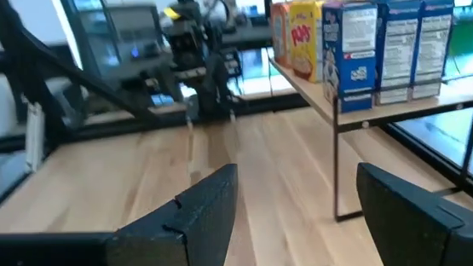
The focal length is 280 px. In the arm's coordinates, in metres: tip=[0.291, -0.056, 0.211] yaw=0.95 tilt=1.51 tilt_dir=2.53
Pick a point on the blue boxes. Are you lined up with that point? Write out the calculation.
Blue boxes: pixel (389, 42)
Where the gripper would land if lowered straight down: below the image
Gap right in the image: about 0.120 m
Gap up in the image: about 0.237 m
Image right, in the arm's axes = (cos(yaw), sin(yaw)) = (cos(0.95), sin(0.95)) = (0.582, 0.813)
Image up, in the arm's axes = (-sin(yaw), cos(yaw)) = (-0.813, 0.582)
Move = gap right * image right + gap up * image up = 0.120 * (0.582, 0.813) + 0.237 * (-0.813, 0.582) = (-0.123, 0.235) m
Target = tip + move = (0.291, -0.056) + (-0.123, 0.235) = (0.168, 0.179) m
Distance to move = sqrt((-0.123)^2 + 0.235^2) = 0.265 m
Lined up (within 0.02 m)? 0.265 >= 0.02, so no
